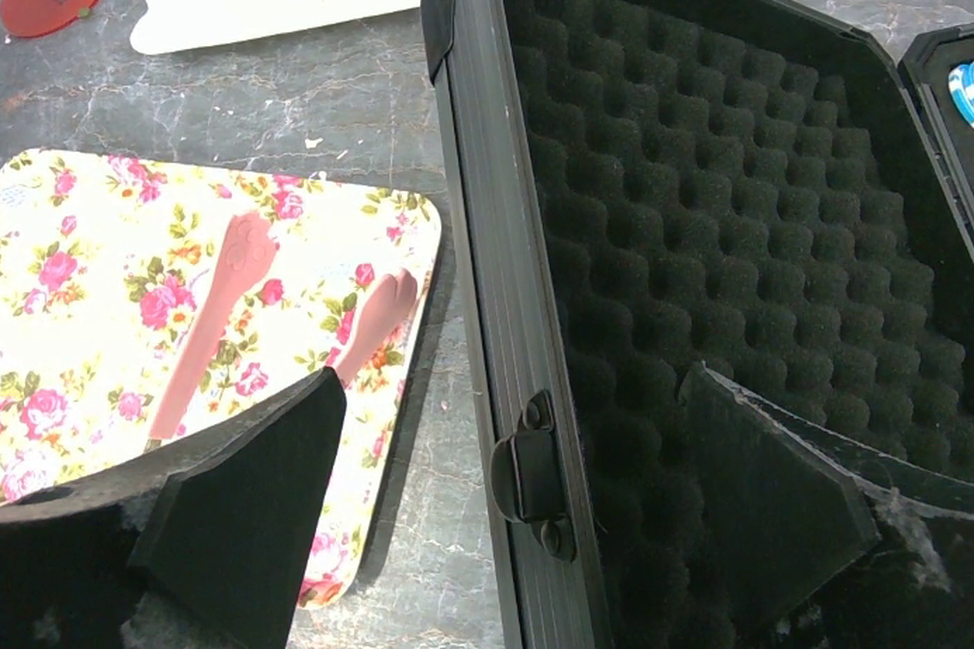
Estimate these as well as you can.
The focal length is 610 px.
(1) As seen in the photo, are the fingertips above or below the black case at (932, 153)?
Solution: Below.
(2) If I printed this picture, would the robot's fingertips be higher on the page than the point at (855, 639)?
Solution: Yes.
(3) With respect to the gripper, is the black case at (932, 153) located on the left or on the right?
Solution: Right.
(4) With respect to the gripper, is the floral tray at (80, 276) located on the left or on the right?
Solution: Left.
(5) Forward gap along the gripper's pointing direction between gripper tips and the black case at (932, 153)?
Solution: 13.0 centimetres.
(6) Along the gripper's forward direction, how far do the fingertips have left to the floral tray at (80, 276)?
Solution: 16.5 centimetres.
